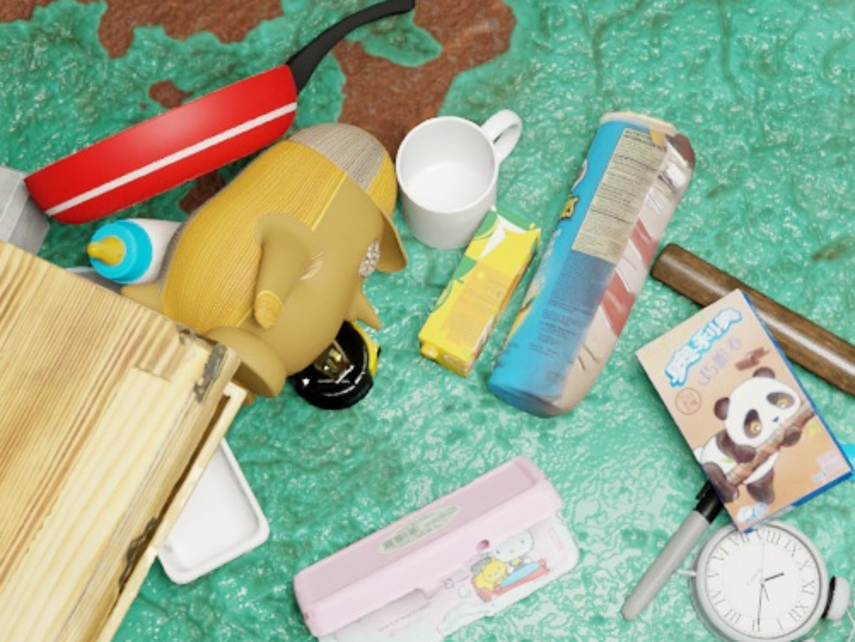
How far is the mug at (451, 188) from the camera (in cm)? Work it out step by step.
Edge pixels: (454, 116), (454, 249)
Physical size across the view ~ 10.0 cm
Size in the image = 249 - 116 = 133 px
Focal length ~ 1570 px
Distance from the camera = focal length * physical size / size in the image = 1570 * 10.0 / 133 = 118.0 cm
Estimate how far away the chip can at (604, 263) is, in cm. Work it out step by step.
Edge pixels: (658, 118), (528, 412)
Physical size across the view ~ 23.8 cm
Size in the image = sqrt((658 - 528)**2 + (412 - 118)**2) = 321 px
Distance from the camera = focal length * physical size / size in the image = 1570 * 23.8 / 321 = 116.4 cm
